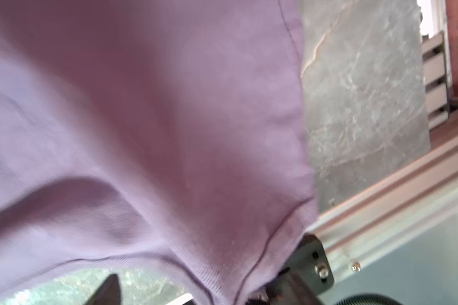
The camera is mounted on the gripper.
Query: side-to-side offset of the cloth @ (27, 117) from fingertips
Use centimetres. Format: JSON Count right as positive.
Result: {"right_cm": -11.3}
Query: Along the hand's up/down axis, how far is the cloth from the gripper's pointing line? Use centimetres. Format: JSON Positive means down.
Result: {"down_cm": -2.5}
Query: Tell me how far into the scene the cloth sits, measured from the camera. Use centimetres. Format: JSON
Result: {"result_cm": 17.1}
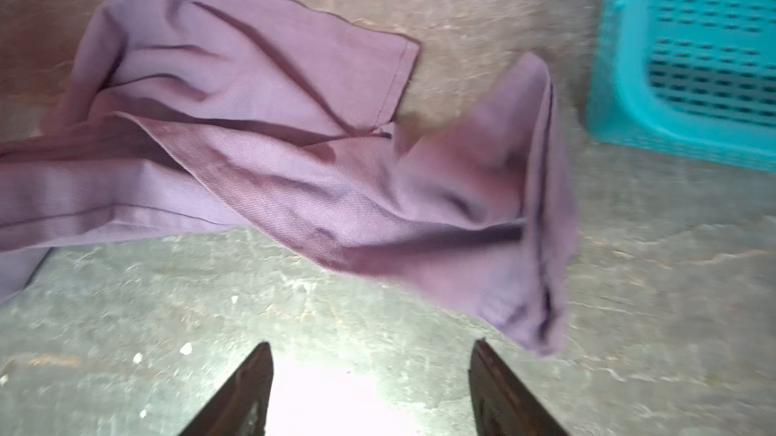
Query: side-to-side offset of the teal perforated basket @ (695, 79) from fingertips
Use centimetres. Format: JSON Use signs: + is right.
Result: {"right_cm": 26.0}
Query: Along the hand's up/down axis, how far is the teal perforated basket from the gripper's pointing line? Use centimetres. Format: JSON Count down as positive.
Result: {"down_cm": -5.8}
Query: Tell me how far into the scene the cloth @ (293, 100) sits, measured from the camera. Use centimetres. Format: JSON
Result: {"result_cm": 28.7}
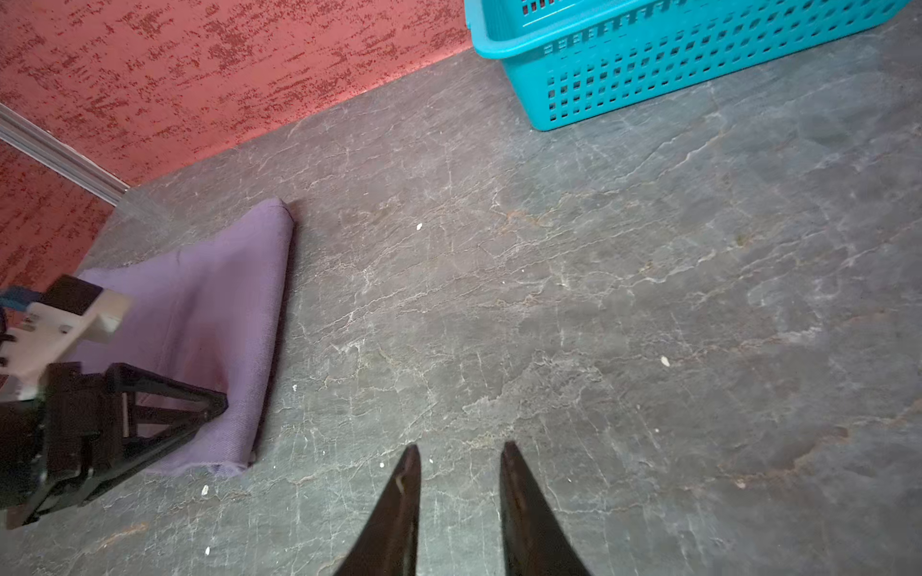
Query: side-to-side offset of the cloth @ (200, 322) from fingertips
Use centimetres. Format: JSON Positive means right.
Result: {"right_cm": -29.0}
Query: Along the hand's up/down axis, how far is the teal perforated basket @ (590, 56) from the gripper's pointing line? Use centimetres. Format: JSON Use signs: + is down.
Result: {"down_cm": -12.2}
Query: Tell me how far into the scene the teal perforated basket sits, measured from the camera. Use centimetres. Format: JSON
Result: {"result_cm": 25.4}
